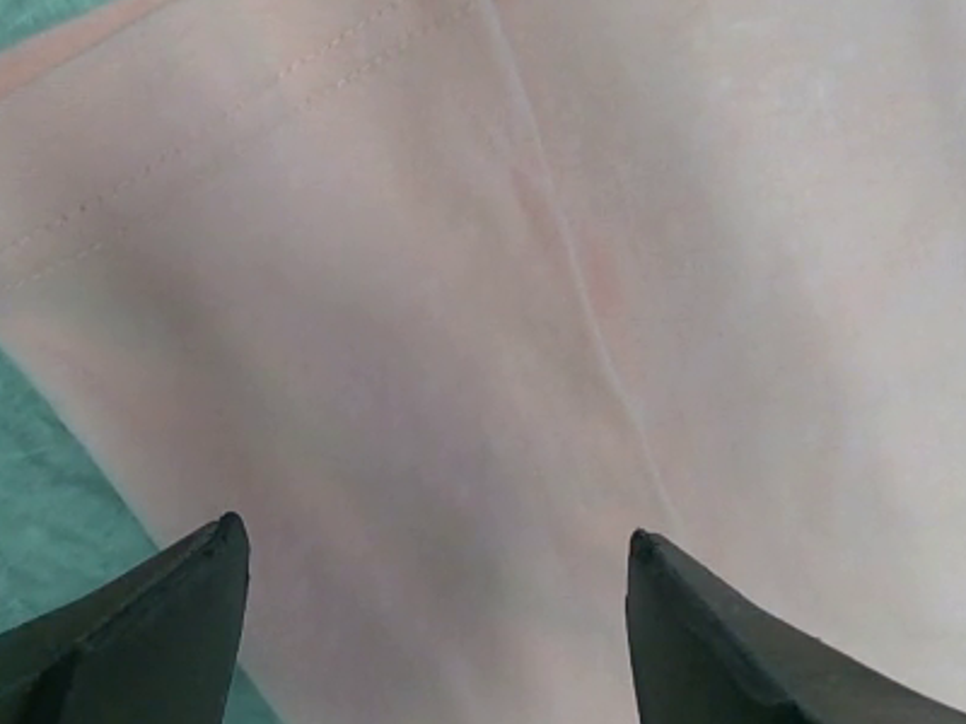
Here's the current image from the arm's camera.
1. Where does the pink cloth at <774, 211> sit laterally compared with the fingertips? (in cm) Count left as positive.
-7
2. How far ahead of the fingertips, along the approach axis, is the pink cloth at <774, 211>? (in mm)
100
